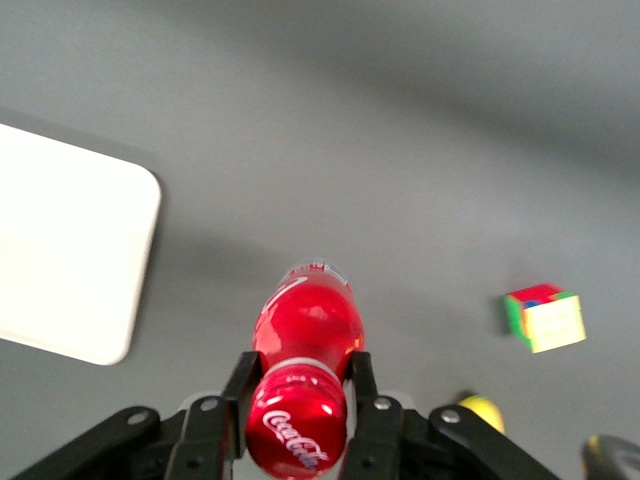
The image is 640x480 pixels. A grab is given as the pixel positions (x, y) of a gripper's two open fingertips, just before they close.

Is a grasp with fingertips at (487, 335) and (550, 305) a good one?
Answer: No

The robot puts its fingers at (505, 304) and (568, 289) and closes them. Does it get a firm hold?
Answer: Yes

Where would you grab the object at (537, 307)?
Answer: [[515, 341], [566, 289]]

